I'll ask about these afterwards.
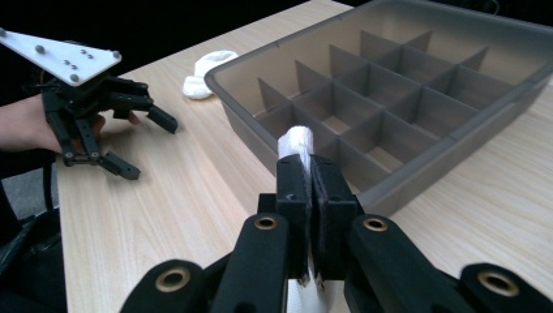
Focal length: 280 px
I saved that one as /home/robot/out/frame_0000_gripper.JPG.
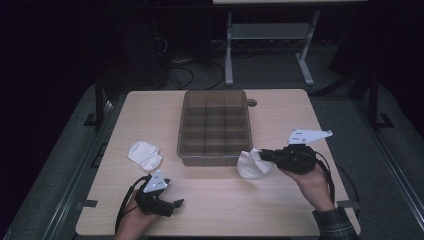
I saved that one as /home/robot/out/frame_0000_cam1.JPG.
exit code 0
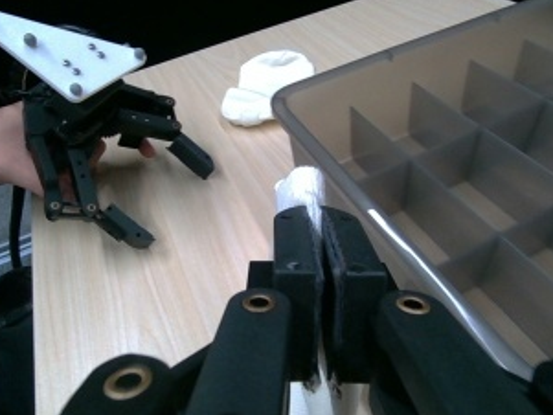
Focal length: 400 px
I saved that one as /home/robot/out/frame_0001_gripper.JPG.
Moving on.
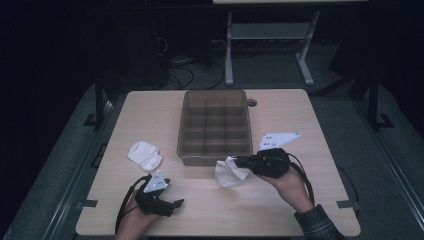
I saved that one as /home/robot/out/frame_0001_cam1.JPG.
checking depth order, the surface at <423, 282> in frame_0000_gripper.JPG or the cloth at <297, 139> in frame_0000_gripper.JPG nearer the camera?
Measured from the camera, the closer of the surface at <423, 282> in frame_0000_gripper.JPG and the cloth at <297, 139> in frame_0000_gripper.JPG is the surface at <423, 282> in frame_0000_gripper.JPG.
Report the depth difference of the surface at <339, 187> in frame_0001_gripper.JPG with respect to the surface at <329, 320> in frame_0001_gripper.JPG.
The surface at <339, 187> in frame_0001_gripper.JPG is more remote from the camera than the surface at <329, 320> in frame_0001_gripper.JPG by 0.129 meters.
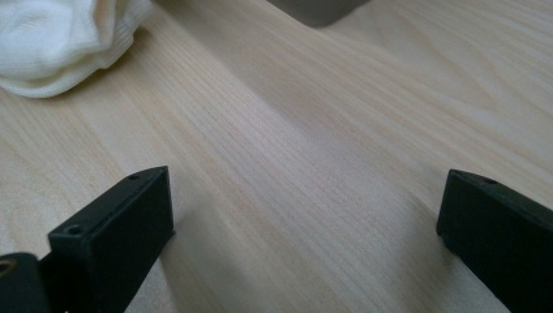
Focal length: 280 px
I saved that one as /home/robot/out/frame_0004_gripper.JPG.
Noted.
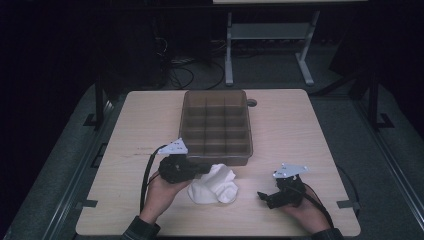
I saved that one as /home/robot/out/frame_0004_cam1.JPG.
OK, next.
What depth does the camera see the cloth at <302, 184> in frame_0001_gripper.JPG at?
The cloth at <302, 184> in frame_0001_gripper.JPG lies at roughly 0.128 meters from the camera.
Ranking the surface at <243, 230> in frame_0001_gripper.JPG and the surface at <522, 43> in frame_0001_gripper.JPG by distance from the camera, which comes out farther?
Given the surface at <243, 230> in frame_0001_gripper.JPG and the surface at <522, 43> in frame_0001_gripper.JPG, the farther one from the lens is the surface at <522, 43> in frame_0001_gripper.JPG.
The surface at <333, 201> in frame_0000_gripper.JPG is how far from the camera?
Seen from the camera, the surface at <333, 201> in frame_0000_gripper.JPG lies at a depth of 0.074 meters.
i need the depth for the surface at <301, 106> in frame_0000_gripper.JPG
The surface at <301, 106> in frame_0000_gripper.JPG is at a depth of 0.317 meters.
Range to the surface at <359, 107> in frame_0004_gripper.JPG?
The distance from the camera to the surface at <359, 107> in frame_0004_gripper.JPG is 0.121 meters.
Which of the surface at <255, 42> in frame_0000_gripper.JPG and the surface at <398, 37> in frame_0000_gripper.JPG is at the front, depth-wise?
Measured from the camera, the closer of the surface at <255, 42> in frame_0000_gripper.JPG and the surface at <398, 37> in frame_0000_gripper.JPG is the surface at <398, 37> in frame_0000_gripper.JPG.
